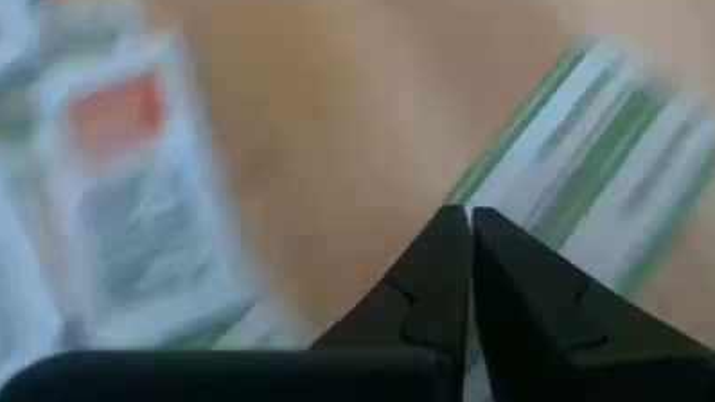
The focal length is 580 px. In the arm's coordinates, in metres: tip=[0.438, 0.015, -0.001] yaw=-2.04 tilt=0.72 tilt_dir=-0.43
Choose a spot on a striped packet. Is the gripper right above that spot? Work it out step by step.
Striped packet: pixel (599, 164)
Spot straight below the gripper: (468, 234)
Gap right in the image ≈ 0.027 m
Gap up in the image ≈ 0.015 m
Image right, in the arm's axes = (cos(yaw), sin(yaw)) = (cos(-2.04), sin(-2.04)) = (-0.452, -0.892)
Image up, in the arm's axes = (-sin(yaw), cos(yaw)) = (0.892, -0.452)
Move = gap right × image right + gap up × image up = 0.027 × (-0.452, -0.892) + 0.015 × (0.892, -0.452) = (0.001, -0.031) m
Goal = tip + move = (0.438, 0.015) + (0.001, -0.031) = (0.439, -0.016) m
Distance to move = √(0.001² + (-0.031)²) = 0.031 m
Lined up (within 0.02 m)? 0.031 ≥ 0.02, so no
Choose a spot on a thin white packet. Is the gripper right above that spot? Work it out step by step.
Thin white packet: pixel (148, 219)
Spot straight below the gripper: (468, 234)
Gap right in the image ≈ -0.064 m
Gap up in the image ≈ 0.002 m
Image right, in the arm's axes = (cos(yaw), sin(yaw)) = (cos(-2.04), sin(-2.04)) = (-0.452, -0.892)
Image up, in the arm's axes = (-sin(yaw), cos(yaw)) = (0.892, -0.452)
Move = gap right × image right + gap up × image up = -0.064 × (-0.452, -0.892) + 0.002 × (0.892, -0.452) = (0.031, 0.056) m
Goal = tip + move = (0.438, 0.015) + (0.031, 0.056) = (0.469, 0.071) m
Distance to move = √(0.031² + 0.056²) = 0.064 m
Lined up (within 0.02 m)? 0.064 ≥ 0.02, so no
